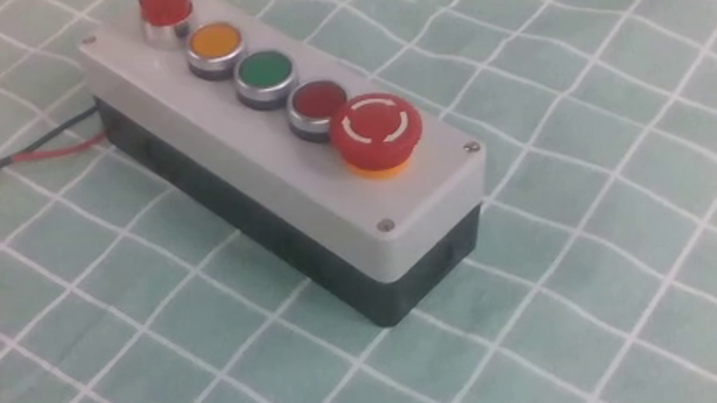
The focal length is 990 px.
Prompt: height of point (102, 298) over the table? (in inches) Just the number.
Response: 0.0

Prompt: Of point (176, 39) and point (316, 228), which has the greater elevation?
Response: point (176, 39)

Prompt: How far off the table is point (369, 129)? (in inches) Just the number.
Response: 3.3

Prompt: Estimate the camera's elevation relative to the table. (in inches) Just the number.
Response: 14.9

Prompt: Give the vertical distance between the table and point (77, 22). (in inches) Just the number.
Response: 0.0

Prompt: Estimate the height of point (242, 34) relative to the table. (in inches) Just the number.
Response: 3.0

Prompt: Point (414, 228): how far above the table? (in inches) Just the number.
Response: 2.3

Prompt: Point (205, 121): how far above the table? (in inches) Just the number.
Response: 2.5

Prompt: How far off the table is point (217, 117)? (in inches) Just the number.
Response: 2.5

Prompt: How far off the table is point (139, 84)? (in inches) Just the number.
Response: 2.5

